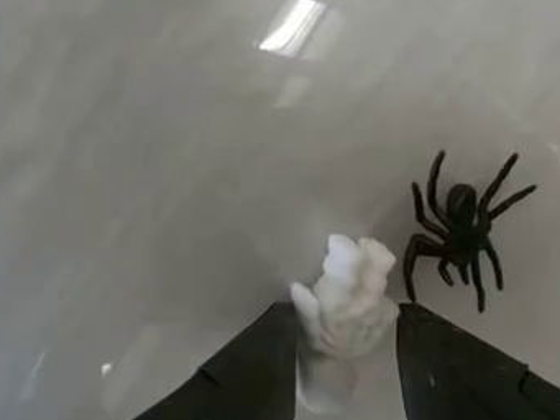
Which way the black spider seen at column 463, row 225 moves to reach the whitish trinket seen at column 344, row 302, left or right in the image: left.
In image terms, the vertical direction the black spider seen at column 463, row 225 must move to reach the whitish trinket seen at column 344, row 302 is down.
